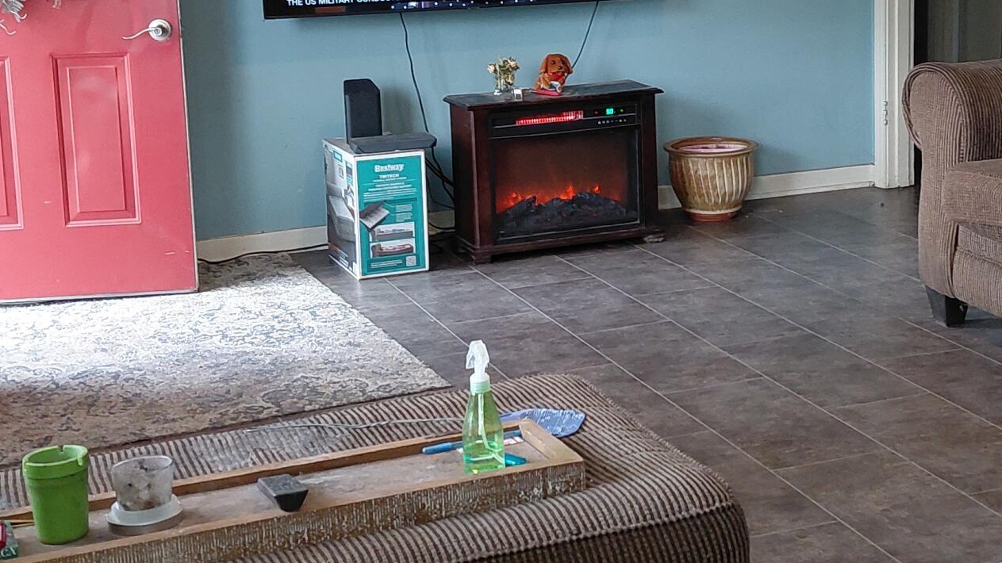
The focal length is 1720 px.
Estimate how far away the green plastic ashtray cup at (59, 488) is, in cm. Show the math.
Edge pixels: (55, 446), (55, 544)
Real size: about 13.2 cm
Apparent size = 544 - 446 = 98 px
Distance from the camera = focal length * real size / apparent size = 1720 * 13.2 / 98 = 231.7 cm
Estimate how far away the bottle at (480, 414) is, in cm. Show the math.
Edge pixels: (481, 340), (481, 473)
Real size: about 19.5 cm
Apparent size = 473 - 340 = 133 px
Distance from the camera = focal length * real size / apparent size = 1720 * 19.5 / 133 = 252.2 cm
